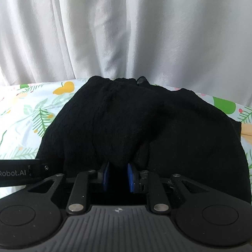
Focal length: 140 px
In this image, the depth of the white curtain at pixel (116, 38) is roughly 30.4 centimeters.
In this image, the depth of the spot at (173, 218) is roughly 5.0 centimeters.
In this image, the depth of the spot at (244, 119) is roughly 23.6 centimeters.
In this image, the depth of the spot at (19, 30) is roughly 29.7 centimeters.
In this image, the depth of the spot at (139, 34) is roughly 27.3 centimeters.
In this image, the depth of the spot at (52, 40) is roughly 33.1 centimeters.
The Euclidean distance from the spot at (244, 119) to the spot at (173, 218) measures 30.2 centimeters.
